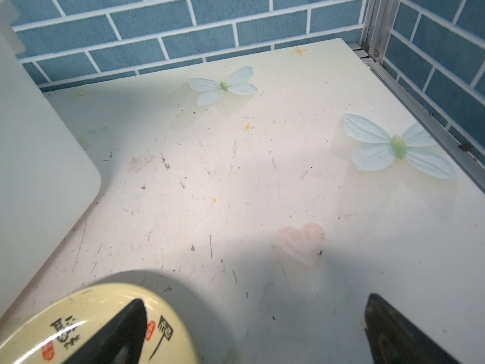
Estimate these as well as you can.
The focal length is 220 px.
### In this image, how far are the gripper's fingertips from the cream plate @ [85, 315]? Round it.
roughly 5 in

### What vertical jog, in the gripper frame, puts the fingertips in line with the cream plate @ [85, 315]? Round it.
down by 2 in

